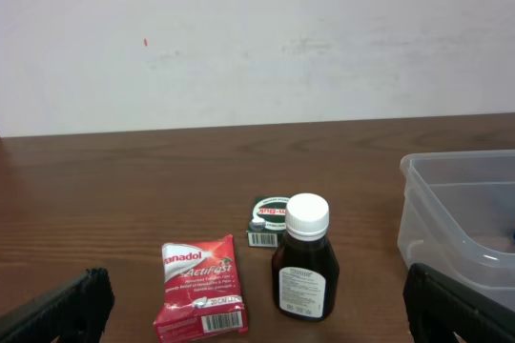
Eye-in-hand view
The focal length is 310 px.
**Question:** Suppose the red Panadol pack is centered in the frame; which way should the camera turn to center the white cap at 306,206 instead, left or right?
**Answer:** right

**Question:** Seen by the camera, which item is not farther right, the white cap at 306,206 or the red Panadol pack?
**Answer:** the red Panadol pack

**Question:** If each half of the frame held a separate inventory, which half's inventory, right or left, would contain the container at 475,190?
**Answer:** right

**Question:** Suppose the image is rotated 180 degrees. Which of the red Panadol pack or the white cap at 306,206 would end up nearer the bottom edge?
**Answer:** the white cap

